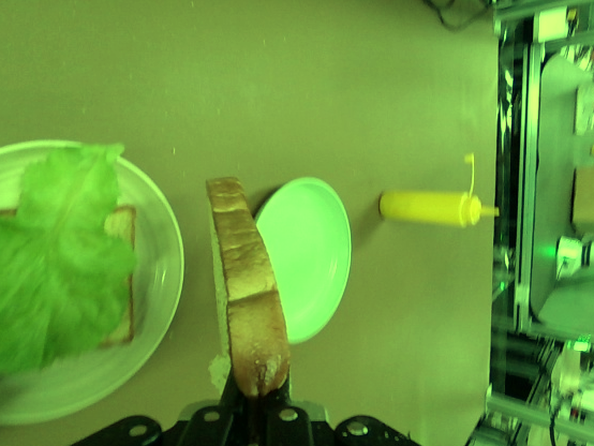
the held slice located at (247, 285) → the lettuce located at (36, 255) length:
0.206 m.
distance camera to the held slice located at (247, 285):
0.146 m.
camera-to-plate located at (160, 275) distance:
0.374 m.
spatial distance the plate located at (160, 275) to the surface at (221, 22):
0.263 m.
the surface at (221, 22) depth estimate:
0.424 m.
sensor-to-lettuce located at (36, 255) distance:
0.276 m.
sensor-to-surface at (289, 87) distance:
0.512 m.
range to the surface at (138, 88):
0.358 m.
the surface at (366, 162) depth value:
0.668 m.
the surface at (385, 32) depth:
0.685 m.
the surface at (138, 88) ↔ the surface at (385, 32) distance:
0.474 m.
